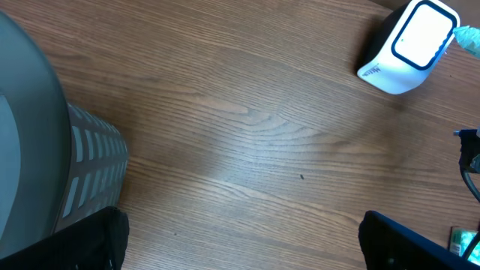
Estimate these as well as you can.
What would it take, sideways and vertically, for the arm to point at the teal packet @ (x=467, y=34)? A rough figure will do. Needs 28 centimeters right and 5 centimeters up to point at the teal packet @ (x=467, y=34).
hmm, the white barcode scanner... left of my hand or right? That's right.
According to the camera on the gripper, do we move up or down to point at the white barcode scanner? That's a move up.
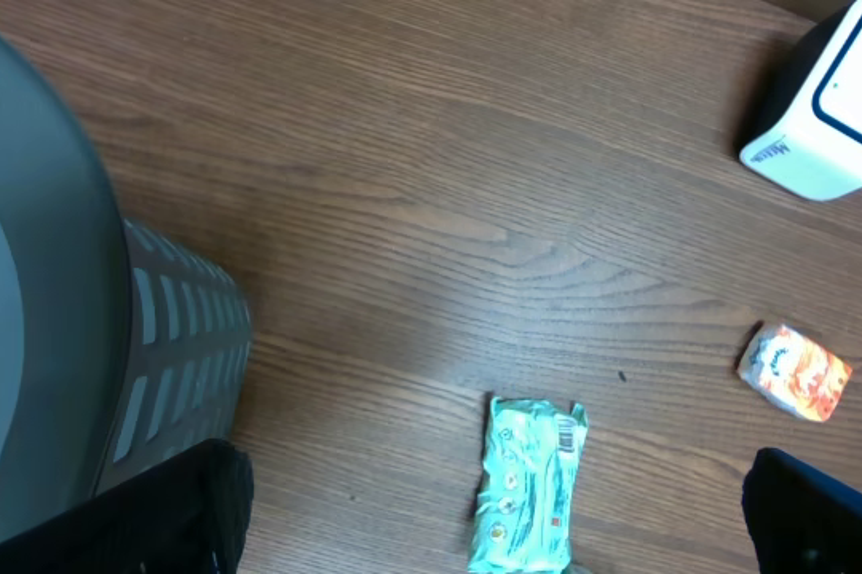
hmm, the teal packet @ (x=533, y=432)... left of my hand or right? That's right.
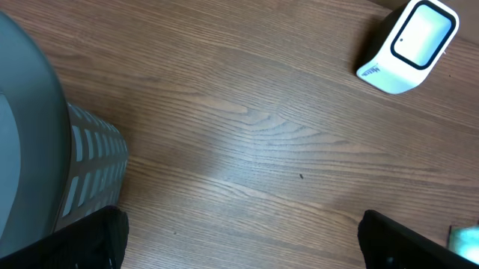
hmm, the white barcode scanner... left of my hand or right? That's right.
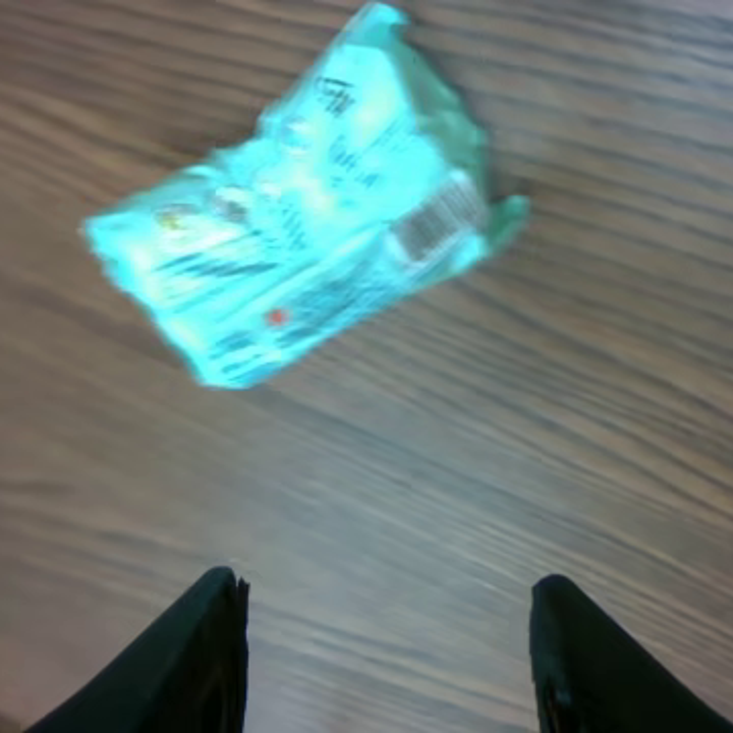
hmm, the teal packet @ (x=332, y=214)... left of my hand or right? That's left.
